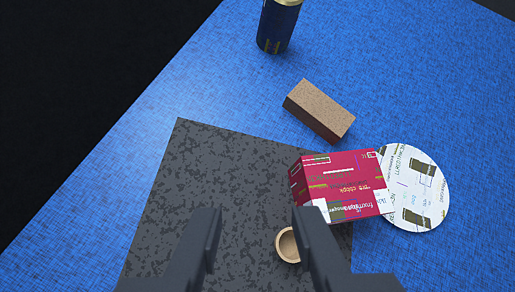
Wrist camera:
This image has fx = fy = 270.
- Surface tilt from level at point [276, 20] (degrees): 90
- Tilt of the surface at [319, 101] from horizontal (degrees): 0
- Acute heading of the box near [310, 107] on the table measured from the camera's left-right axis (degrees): 39
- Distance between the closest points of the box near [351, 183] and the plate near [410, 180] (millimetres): 10
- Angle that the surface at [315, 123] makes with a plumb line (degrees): 0
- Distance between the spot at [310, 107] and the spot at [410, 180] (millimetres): 220
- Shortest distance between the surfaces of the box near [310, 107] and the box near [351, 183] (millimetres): 34
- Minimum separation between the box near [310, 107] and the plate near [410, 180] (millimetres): 63
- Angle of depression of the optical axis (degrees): 67
